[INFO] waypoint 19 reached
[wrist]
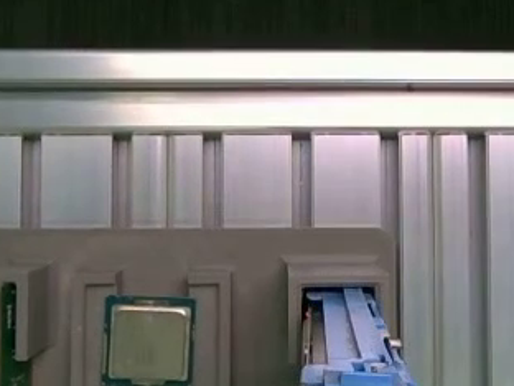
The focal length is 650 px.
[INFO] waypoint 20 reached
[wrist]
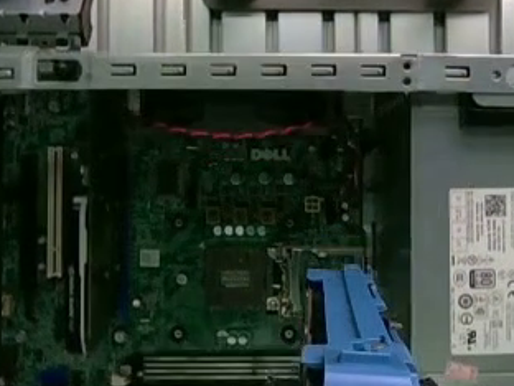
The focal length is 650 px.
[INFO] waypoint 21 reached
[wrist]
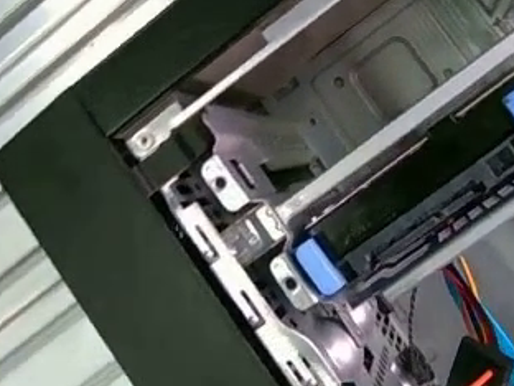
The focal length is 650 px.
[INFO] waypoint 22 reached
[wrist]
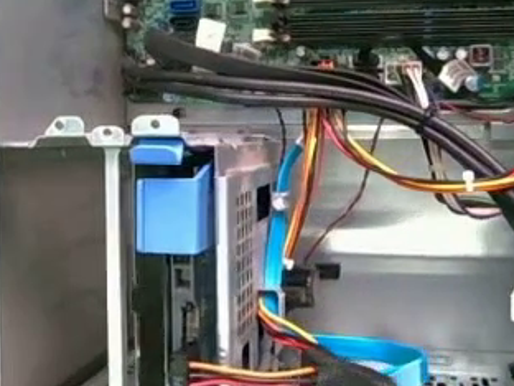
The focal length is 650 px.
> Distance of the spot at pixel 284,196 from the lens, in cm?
30.5
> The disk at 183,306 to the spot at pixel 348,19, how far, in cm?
18.4
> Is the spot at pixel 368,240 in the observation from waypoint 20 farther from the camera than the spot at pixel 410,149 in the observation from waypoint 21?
yes
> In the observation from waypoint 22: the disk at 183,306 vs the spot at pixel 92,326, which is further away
spot at pixel 92,326
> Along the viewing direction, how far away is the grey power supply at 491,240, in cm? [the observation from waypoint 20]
29.8
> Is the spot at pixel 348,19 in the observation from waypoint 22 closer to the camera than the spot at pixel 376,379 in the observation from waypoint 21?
no
